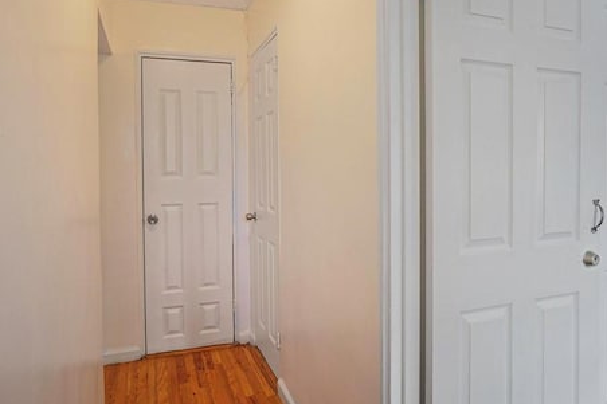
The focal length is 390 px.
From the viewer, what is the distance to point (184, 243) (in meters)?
2.79

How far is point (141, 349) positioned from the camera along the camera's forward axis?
8.96ft

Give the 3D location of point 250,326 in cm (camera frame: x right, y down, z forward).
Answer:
(-40, 93, 297)

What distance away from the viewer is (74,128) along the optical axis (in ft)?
3.95

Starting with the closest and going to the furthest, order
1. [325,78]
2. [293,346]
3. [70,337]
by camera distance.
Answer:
[70,337], [325,78], [293,346]

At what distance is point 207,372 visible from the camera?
2539 mm

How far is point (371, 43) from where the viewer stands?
1.22 metres

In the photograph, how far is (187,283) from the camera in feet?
9.26

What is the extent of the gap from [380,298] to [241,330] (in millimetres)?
1975

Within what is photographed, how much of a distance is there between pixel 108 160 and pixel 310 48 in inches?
64.4

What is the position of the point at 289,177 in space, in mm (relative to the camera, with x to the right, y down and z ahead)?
(-75, -132, 2050)

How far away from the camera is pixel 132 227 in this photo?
2650mm

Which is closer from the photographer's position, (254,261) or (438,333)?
(438,333)

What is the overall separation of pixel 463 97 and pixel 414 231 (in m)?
0.45

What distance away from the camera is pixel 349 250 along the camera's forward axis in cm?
144

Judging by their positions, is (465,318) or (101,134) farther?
(101,134)

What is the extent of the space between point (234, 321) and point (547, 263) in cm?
219

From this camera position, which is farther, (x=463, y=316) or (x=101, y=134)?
(x=101, y=134)

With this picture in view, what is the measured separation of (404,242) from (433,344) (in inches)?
13.4

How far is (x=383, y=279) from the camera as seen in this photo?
1.22 m

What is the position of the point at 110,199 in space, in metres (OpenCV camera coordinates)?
(-1.28, -0.02, 2.58)

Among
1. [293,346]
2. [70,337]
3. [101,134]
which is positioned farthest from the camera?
[101,134]

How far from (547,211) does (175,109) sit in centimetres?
231
